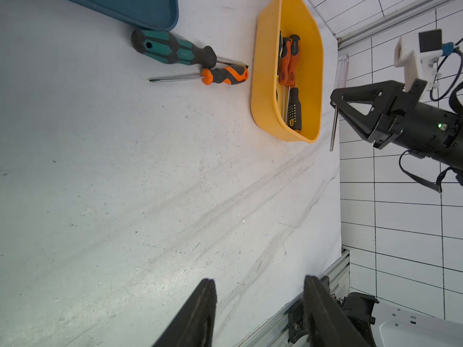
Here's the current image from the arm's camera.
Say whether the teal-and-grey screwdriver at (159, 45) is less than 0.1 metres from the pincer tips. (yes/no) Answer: no
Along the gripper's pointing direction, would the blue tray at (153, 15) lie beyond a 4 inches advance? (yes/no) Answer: yes
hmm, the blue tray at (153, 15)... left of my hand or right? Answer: left
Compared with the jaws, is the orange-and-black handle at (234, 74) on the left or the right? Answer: left
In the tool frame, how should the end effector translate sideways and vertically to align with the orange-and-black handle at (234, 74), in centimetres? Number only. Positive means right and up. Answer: -2.9, 8.2
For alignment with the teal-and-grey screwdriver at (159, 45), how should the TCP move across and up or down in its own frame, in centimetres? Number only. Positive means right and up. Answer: -10.1, 10.9
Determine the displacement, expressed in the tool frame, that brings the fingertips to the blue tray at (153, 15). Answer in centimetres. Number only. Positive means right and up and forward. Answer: -11.7, 14.0, 21.8
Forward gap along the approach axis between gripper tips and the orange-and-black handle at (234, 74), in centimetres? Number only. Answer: 25.9
